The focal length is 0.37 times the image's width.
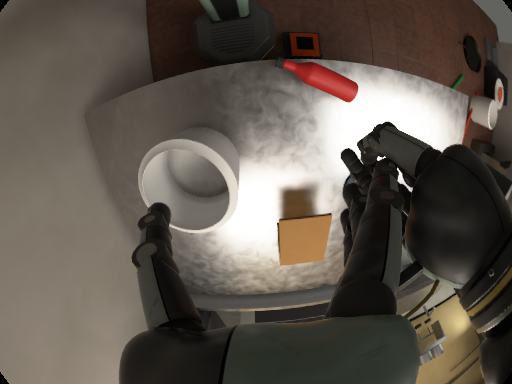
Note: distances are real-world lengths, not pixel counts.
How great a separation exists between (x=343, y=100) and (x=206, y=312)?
1.329 m

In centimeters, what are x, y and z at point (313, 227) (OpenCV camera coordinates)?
(19.5, 12.0, 61.1)

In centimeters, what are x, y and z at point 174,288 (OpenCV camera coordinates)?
(-3.4, 4.0, 6.7)

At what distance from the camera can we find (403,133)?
9.4cm

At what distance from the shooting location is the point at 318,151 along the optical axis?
0.590 metres

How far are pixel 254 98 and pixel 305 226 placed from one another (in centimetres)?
43.6

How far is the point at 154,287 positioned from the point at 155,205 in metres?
0.078

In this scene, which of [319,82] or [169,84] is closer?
[319,82]

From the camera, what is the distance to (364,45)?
1.016m

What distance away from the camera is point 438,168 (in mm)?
60

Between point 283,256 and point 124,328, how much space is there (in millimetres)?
939

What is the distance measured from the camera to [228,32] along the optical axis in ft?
2.767

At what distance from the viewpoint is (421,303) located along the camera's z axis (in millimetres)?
61

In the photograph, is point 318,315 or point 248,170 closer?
point 248,170

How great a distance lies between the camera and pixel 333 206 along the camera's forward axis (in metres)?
0.705

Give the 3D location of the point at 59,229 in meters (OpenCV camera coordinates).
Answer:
(-0.764, 0.146, 0.435)

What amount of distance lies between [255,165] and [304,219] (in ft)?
0.782

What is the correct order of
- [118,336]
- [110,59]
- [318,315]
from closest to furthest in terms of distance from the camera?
[118,336] < [110,59] < [318,315]

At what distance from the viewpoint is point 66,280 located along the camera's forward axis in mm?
410

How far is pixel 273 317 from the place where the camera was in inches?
59.01

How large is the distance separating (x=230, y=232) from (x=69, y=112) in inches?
36.12

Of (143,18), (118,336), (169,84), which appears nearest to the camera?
(169,84)

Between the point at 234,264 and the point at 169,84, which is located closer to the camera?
the point at 169,84
